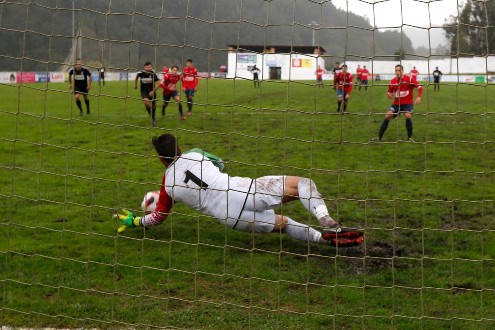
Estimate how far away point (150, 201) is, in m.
5.242
